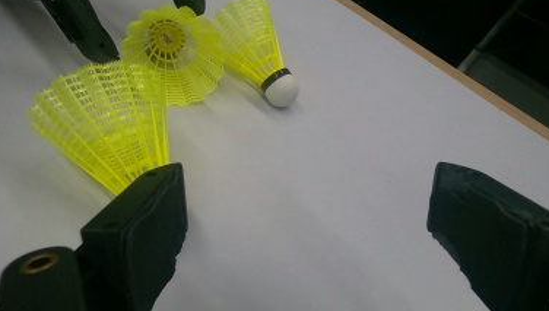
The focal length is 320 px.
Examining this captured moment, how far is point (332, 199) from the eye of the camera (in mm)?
210

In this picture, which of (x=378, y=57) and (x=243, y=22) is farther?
(x=378, y=57)

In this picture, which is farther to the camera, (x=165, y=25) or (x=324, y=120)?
(x=324, y=120)

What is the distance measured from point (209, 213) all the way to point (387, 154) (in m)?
0.157

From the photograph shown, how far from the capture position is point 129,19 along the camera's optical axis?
280 mm

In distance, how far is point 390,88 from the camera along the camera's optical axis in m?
0.336

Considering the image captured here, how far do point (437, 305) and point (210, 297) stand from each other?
12.9 cm

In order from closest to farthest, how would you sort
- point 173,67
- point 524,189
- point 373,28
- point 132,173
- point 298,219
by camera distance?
point 132,173
point 298,219
point 173,67
point 524,189
point 373,28

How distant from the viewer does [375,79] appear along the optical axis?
340mm

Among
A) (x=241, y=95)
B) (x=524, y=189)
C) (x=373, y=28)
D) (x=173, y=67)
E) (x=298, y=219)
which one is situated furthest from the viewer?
(x=373, y=28)

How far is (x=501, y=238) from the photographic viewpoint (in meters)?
0.067

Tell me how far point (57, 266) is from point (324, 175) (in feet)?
0.590

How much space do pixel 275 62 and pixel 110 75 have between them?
0.131m

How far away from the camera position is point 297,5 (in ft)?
1.357

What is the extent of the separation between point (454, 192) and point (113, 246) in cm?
8.1

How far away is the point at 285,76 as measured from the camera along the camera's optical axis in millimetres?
242

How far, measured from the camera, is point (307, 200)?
20.3 cm

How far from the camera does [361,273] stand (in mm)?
179

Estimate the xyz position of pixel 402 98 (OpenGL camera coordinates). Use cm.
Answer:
(13.3, 5.9, -32.9)

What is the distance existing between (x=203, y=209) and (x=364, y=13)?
0.476m

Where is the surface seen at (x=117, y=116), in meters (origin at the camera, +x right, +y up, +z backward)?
(-0.070, 0.018, -0.142)

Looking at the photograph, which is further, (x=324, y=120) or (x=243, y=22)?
(x=324, y=120)

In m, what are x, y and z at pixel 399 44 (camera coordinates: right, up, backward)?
(0.168, 0.149, -0.425)
